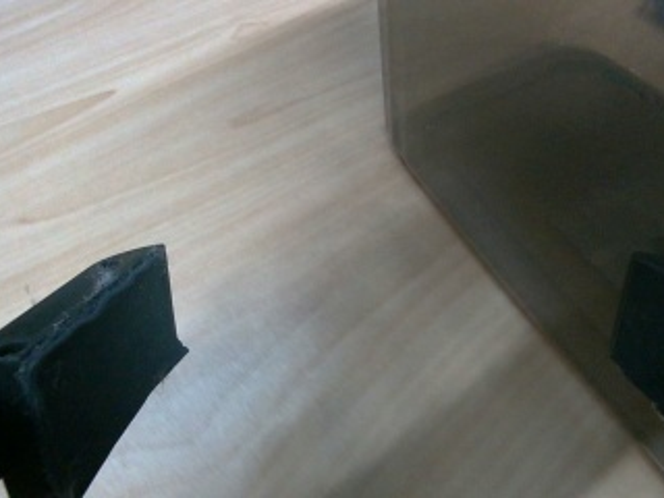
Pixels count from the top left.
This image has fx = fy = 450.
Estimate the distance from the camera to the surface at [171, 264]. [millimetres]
163 millimetres
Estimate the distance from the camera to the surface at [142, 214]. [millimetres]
176 millimetres
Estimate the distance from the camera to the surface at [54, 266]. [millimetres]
165 millimetres
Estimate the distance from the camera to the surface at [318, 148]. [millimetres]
189 millimetres
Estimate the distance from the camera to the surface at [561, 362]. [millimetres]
137 millimetres
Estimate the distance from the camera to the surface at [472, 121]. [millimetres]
116 millimetres
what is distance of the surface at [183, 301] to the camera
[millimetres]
155 millimetres
